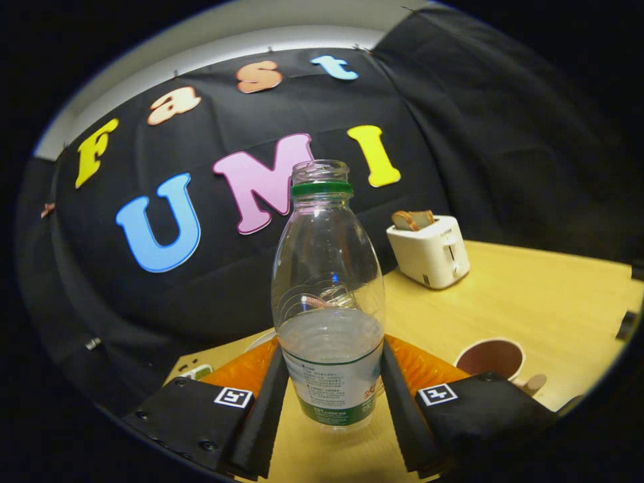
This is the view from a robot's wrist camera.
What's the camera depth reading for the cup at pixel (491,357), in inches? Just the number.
6.1
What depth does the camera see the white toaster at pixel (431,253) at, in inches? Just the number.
17.0
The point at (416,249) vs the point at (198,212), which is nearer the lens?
point at (416,249)
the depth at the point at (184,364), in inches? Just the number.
19.8
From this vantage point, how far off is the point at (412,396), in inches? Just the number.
2.4
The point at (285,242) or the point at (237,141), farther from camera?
point at (237,141)
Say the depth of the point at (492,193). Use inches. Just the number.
28.2
